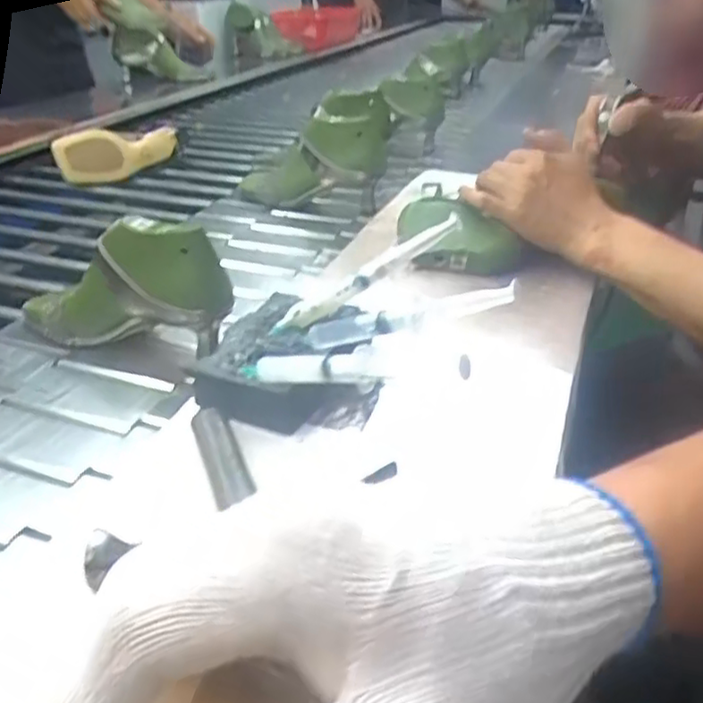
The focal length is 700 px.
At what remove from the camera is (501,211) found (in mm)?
670

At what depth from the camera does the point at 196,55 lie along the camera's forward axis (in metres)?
1.998

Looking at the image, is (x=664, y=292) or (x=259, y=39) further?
(x=259, y=39)

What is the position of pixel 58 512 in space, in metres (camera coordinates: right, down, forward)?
(-0.201, 0.111, 0.480)

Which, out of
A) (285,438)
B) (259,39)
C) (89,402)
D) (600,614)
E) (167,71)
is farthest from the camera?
(259,39)

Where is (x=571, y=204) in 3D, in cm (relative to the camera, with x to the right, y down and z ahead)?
(21.0, -14.1, 67.0)

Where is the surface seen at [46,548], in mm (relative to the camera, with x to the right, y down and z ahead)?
(-197, 127, 452)

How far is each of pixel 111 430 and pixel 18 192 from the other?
703 mm

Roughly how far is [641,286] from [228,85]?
1.565 m

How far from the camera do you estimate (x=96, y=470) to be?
1.701ft

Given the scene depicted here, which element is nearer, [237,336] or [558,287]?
[237,336]

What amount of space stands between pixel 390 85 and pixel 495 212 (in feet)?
2.257

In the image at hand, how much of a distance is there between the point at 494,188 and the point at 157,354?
364mm

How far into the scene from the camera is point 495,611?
0.582 feet

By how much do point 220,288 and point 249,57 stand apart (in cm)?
203.8

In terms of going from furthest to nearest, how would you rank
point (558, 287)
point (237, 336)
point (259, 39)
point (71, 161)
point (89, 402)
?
point (259, 39) → point (71, 161) → point (558, 287) → point (89, 402) → point (237, 336)

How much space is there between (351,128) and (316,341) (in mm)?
571

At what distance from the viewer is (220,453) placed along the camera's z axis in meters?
0.408

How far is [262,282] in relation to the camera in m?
0.834

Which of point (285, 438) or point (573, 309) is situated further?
point (573, 309)

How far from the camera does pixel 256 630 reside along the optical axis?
0.170 m

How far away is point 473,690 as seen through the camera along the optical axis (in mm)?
171

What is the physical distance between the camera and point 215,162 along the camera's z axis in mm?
1341
